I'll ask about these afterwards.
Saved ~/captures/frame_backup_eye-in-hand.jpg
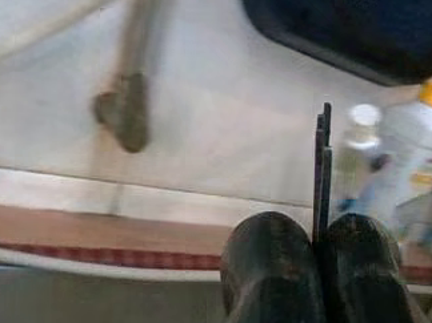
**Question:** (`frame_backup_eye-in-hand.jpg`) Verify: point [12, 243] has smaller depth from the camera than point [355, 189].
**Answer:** yes

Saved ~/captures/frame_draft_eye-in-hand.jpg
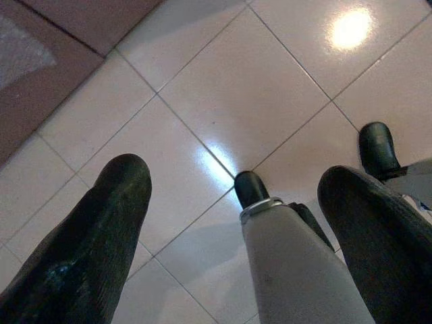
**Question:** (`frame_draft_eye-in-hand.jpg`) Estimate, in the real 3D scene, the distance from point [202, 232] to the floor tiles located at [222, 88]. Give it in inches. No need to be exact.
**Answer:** 14

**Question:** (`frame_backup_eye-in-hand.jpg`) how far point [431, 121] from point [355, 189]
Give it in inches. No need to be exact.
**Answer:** 5

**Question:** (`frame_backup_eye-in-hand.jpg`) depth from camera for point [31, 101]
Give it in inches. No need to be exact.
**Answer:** 18

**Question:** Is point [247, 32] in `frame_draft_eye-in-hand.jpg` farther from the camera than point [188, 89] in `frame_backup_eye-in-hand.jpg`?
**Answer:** yes

